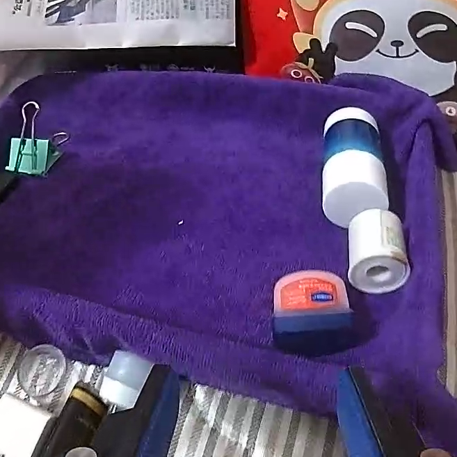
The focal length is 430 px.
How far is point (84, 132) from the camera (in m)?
0.309
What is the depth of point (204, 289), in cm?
21.4
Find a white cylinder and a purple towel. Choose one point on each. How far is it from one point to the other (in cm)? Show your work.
White cylinder: at (378, 263), depth ≈ 19.3 cm
Purple towel: at (181, 195), depth ≈ 25.7 cm
Offset in the image plane ≈ 11.1 cm
Depth offset = 25.7 - 19.3 = 6.4 cm
Total distance = √(offset in the image plane² + depth offset²) = √(11.1² + 6.4²) = 12.8 cm
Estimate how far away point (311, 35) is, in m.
0.269
